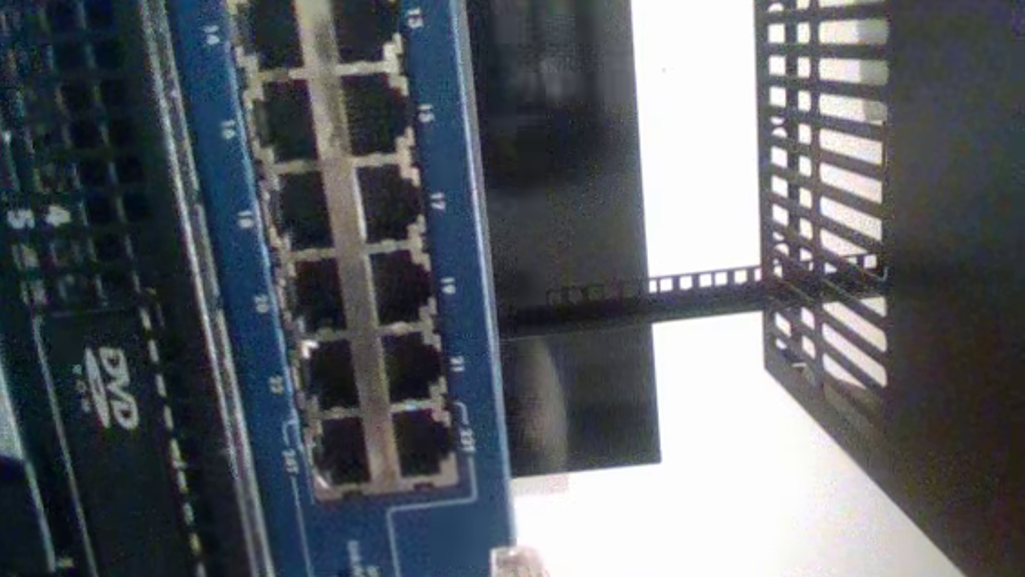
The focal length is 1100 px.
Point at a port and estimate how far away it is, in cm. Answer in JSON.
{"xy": [403, 285], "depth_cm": 19.3}
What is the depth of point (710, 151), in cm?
229.8
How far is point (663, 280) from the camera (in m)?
0.971
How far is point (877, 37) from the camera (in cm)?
41.6
